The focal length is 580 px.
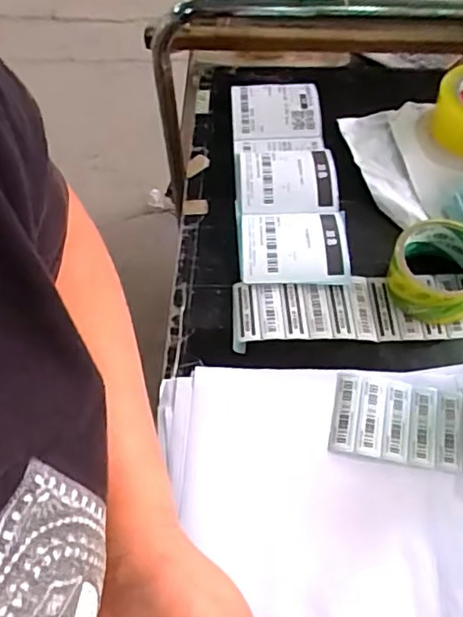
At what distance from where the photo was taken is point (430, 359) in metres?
0.514

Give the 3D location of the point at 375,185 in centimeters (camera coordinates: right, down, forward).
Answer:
(15.7, -13.4, 63.1)

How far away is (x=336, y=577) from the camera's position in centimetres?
41.8

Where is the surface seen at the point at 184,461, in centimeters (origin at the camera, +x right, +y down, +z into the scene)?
(-3.8, 12.5, 47.3)

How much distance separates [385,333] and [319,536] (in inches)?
7.70

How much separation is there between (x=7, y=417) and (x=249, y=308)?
0.372 m

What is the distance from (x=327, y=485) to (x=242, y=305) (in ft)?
0.605

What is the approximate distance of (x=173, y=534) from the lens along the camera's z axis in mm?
289

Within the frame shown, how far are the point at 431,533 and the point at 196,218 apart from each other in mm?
379

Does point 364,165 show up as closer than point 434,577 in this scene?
No

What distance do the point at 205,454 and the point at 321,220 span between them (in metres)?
0.276

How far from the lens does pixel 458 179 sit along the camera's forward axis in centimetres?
64.0

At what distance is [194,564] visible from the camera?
0.911 feet

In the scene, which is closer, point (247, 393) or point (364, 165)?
point (247, 393)

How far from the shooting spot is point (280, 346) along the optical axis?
0.518 m

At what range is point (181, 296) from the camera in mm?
565

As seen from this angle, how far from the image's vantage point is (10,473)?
19.0 centimetres

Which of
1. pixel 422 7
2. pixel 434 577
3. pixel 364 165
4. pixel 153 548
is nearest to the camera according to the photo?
pixel 153 548

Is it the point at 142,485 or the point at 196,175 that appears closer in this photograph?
the point at 142,485

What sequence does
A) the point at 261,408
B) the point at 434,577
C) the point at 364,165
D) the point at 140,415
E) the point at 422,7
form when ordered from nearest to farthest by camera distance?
the point at 140,415
the point at 434,577
the point at 261,408
the point at 364,165
the point at 422,7

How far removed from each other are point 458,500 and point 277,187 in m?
0.357

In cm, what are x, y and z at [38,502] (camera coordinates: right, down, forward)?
(-6.6, 6.7, 20.2)

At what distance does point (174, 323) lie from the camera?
551mm
